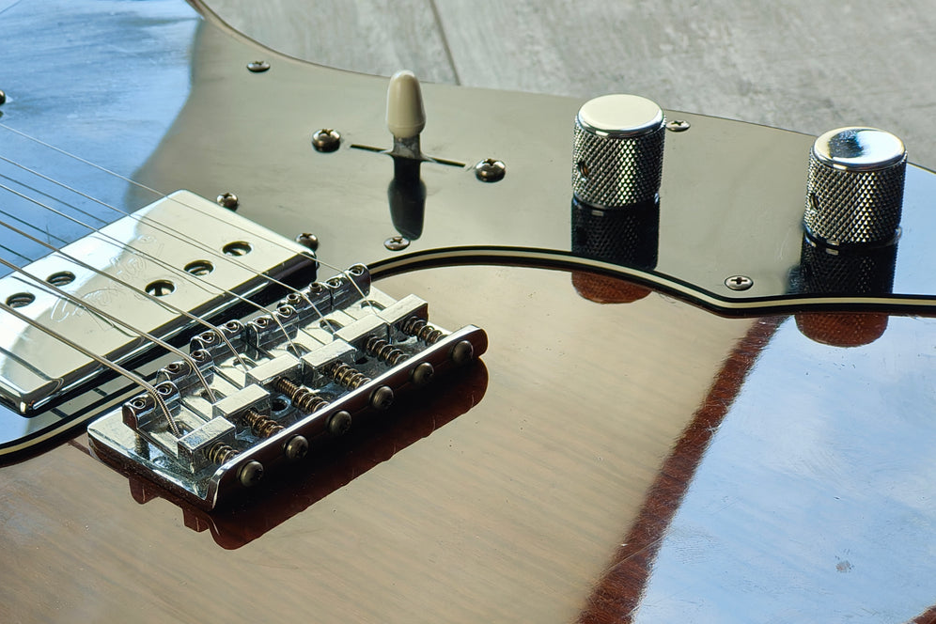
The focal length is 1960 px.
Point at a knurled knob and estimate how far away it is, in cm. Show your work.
Pixel: (855, 186)
Edge pixels: (843, 243), (868, 128)
Size in the image = √((868 − 843)² + (243 − 128)²) = 118 px
Physical size ≈ 2.1 cm
Distance from the camera = focal length × physical size ÷ size in the image = 1960 × 2.1 ÷ 118 = 34.9 cm
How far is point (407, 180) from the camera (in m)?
0.39
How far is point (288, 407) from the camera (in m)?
0.33
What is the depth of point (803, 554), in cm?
29.3
